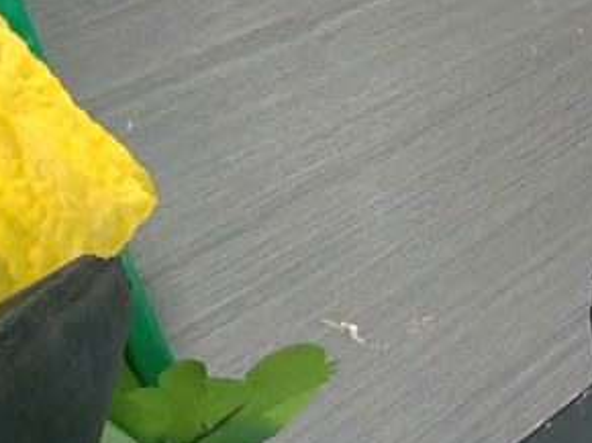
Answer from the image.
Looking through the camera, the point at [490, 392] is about 15.2 inches away.
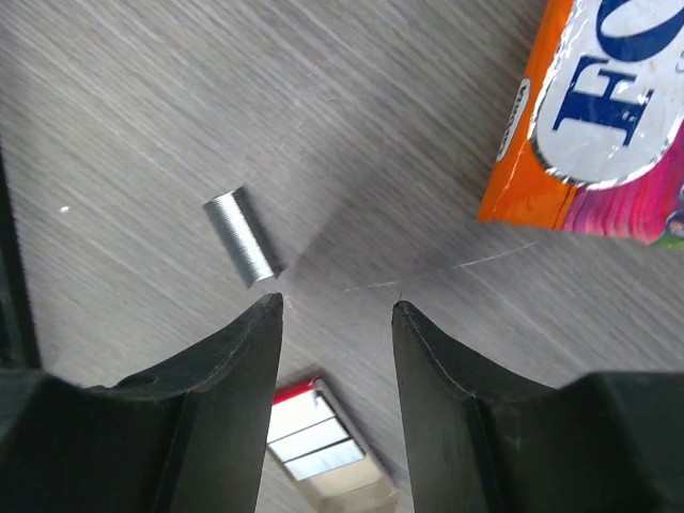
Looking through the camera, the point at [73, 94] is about 5.8 inches away.
